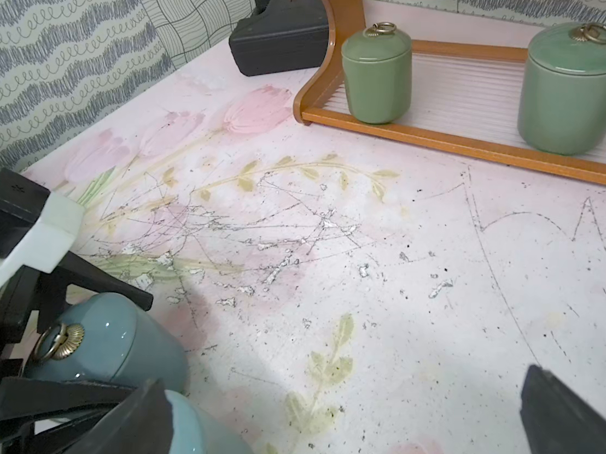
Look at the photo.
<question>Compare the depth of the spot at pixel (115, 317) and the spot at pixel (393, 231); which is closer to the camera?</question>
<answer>The spot at pixel (115, 317)</answer>
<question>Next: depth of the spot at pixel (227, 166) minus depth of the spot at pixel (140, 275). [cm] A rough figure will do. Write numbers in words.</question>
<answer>Seven centimetres</answer>
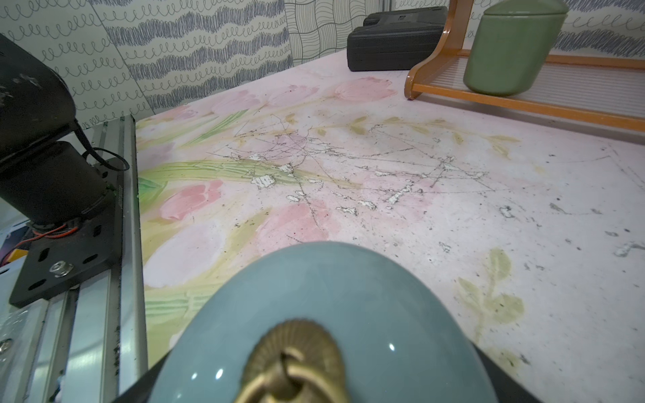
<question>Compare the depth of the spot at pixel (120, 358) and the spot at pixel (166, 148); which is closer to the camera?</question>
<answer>The spot at pixel (120, 358)</answer>
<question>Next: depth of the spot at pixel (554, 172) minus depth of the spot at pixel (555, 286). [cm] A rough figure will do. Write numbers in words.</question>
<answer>Seven centimetres</answer>
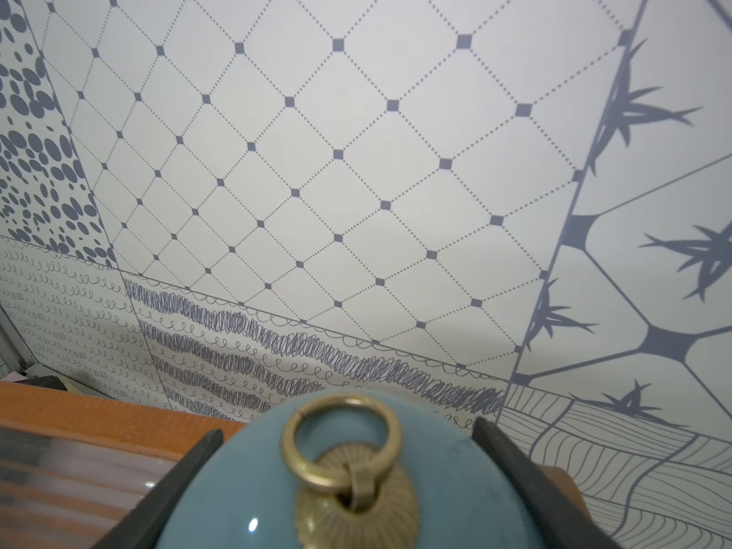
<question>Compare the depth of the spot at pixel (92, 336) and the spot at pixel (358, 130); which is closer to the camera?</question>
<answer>The spot at pixel (358, 130)</answer>
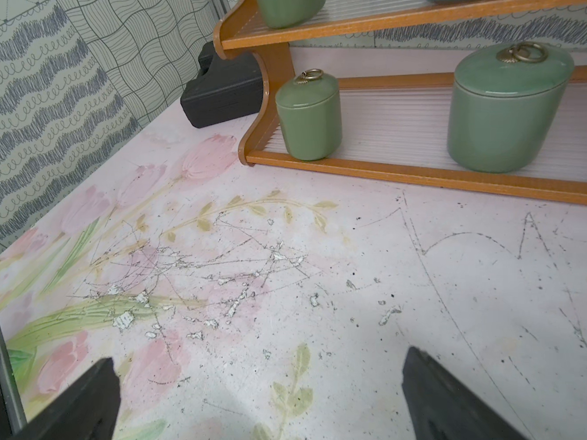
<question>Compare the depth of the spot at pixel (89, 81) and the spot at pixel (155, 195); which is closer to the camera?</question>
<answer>The spot at pixel (155, 195)</answer>
